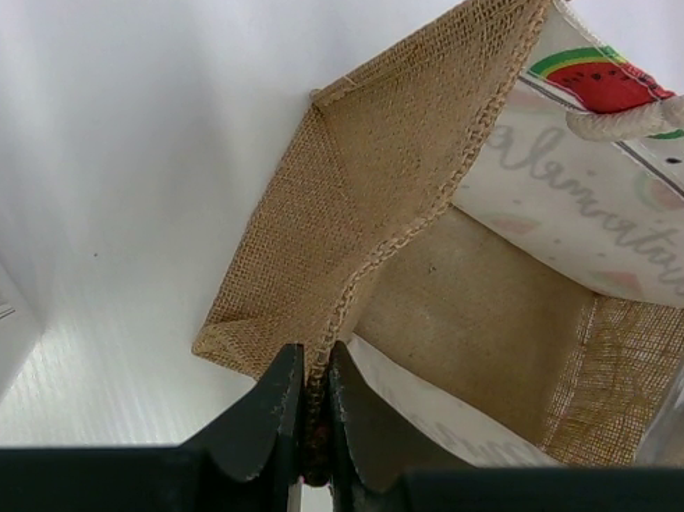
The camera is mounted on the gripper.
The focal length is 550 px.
Distance of pixel [623, 294] from the lens (inches)?
Answer:
12.2
Pixel [141, 416]: less than 4 in from camera?
Answer:
Nope.
How much distance separates the camera from pixel [52, 227] (inches)?
Answer:
8.4
